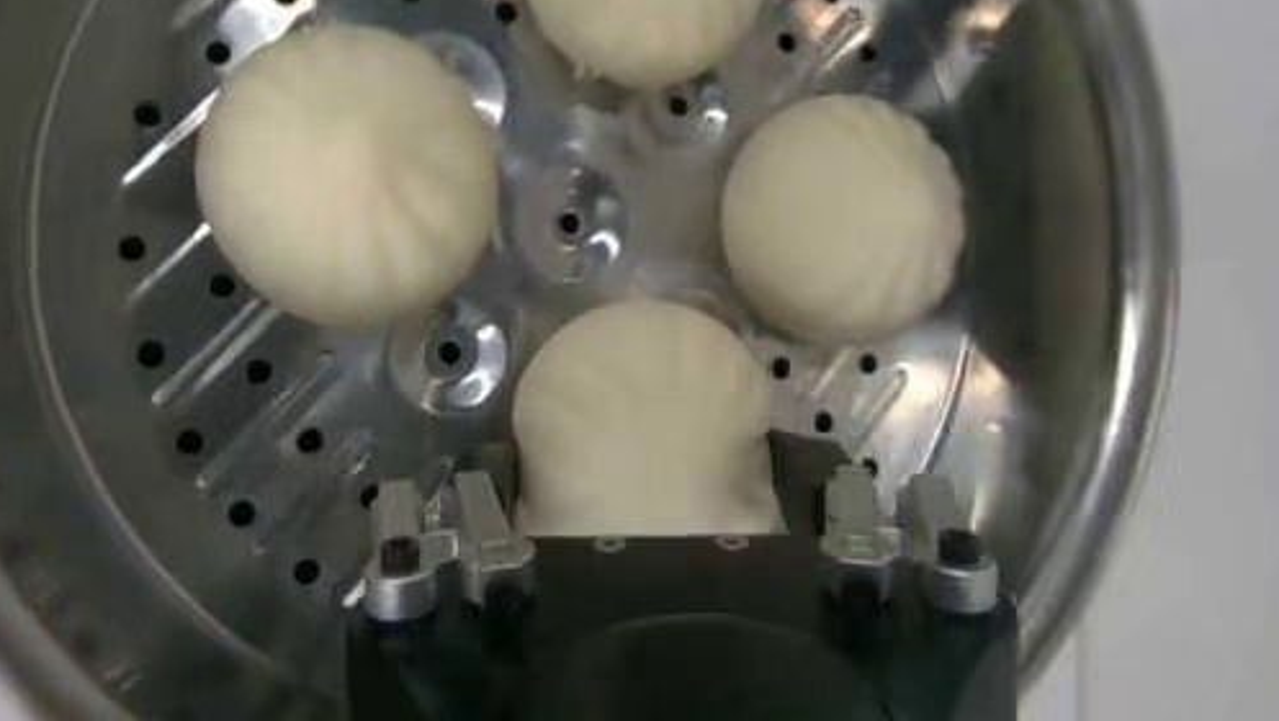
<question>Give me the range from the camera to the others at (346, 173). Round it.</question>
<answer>Roughly 19 centimeters.</answer>
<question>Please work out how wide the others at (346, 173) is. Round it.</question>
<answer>About 7 centimeters, judging by the image.</answer>
